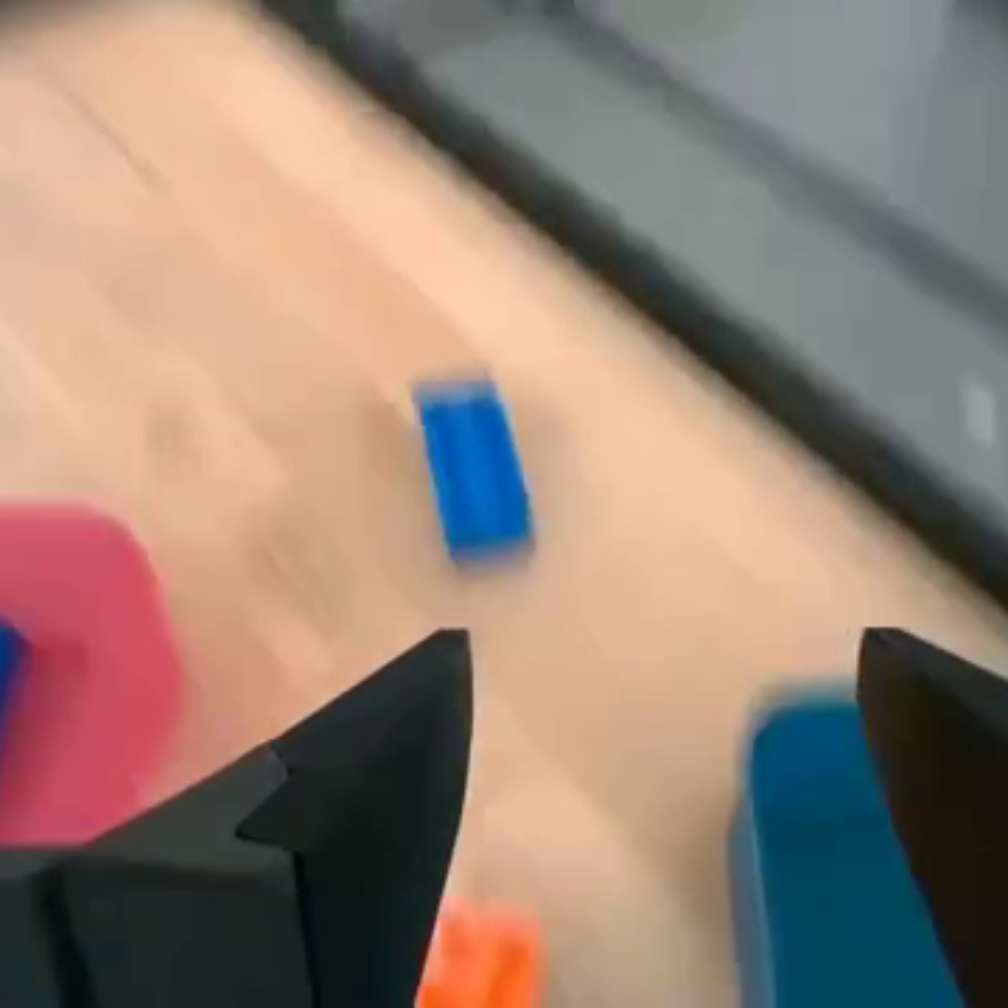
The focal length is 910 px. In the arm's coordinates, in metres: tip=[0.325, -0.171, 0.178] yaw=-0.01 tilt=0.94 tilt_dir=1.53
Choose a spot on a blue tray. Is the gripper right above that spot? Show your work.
Blue tray: pixel (833, 869)
Spot straight below the gripper: (595, 918)
Offset right in the image ~ 0.073 m
Offset up in the image ~ 0.014 m
Image right, in the arm's axes = (cos(yaw), sin(yaw)) = (cos(-0.01), sin(-0.01)) = (1.000, -0.010)
Image up, in the arm's axes = (-sin(yaw), cos(yaw)) = (0.010, 1.000)
Move = offset right * image right + offset up * image up = 0.073 * (1.000, -0.010) + 0.014 * (0.010, 1.000) = (0.073, 0.013) m
Goal = tip + move = (0.325, -0.171) + (0.073, 0.013) = (0.398, -0.158) m
Length of the move = sqrt(0.073**2 + 0.013**2) = 0.074 m
Lined up (within 0.02 m)? 0.074 >= 0.02, so no
